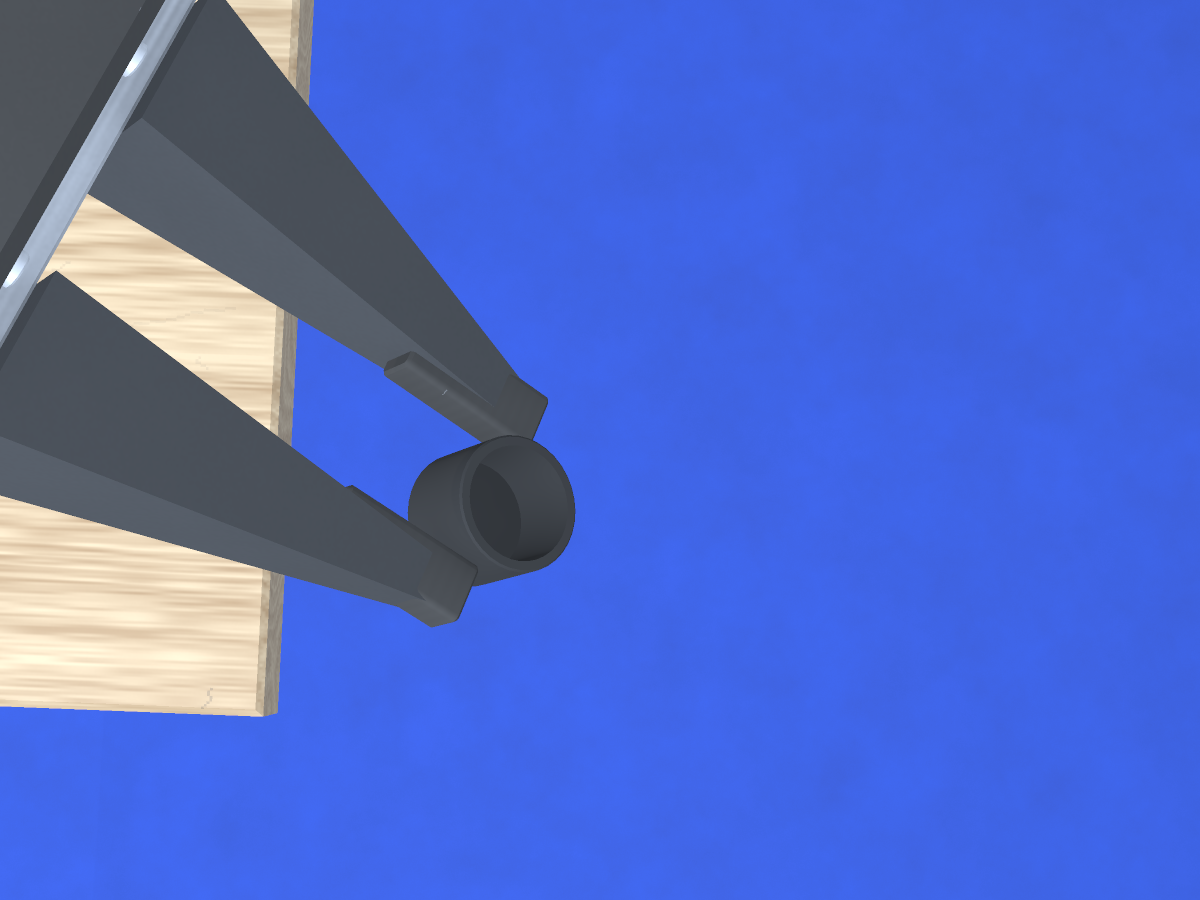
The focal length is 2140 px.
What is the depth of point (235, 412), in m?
0.28
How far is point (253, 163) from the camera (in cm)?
29.0
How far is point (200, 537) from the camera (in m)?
0.29
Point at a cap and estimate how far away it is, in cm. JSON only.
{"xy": [497, 506], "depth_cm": 32.2}
